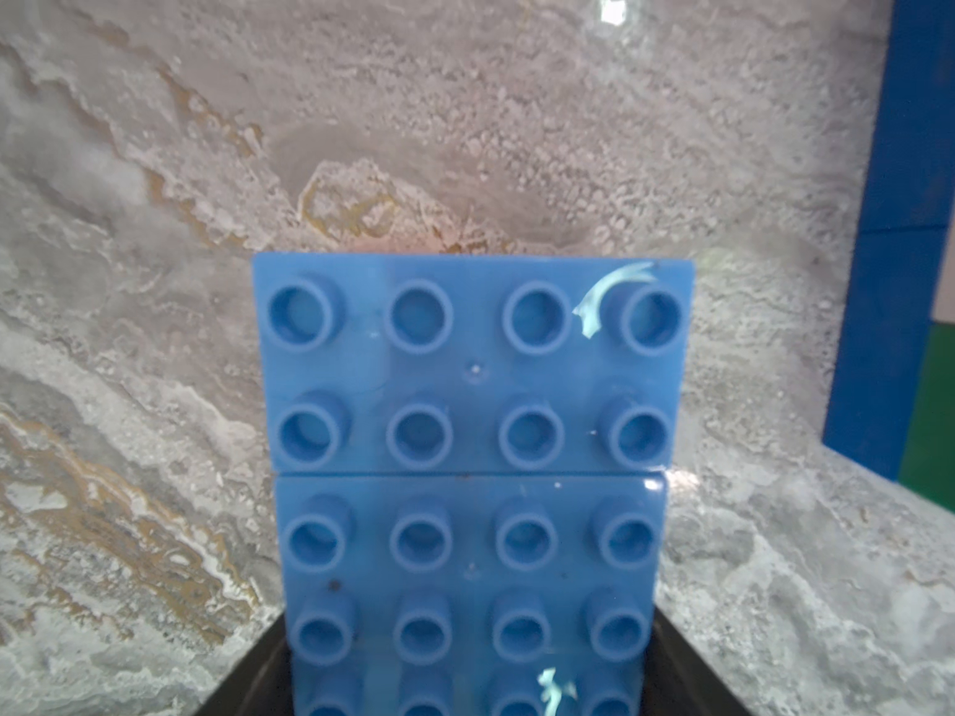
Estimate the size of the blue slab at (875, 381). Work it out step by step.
True size ≈ 4.7 cm
Opposite edges: (861, 463), (902, 232)
Apparent size = √((902 - 861)² + (463 - 232)²) = 235 px
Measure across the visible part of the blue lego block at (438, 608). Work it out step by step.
True size ≈ 6.0 cm
Opposite edges: (287, 608), (653, 608)
Apparent size = 653 - 287 = 366 px
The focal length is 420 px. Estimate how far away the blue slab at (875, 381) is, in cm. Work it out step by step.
Distance = focal length · true size / apparent size = 420 · 4.7 / 235 = 8.4 cm
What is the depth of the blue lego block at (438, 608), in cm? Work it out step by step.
Distance = focal length · true size / apparent size = 420 · 6.0 / 366 = 6.9 cm
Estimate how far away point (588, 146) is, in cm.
9.1
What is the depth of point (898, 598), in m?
0.113
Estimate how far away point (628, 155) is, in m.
0.091
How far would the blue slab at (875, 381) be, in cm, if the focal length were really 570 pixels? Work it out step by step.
Distance = focal length · true size / apparent size = 570 · 4.7 / 235 = 11.4 cm
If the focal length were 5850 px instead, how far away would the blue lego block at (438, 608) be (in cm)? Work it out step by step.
Distance = focal length · true size / apparent size = 5850 · 6.0 / 366 = 95.9 cm
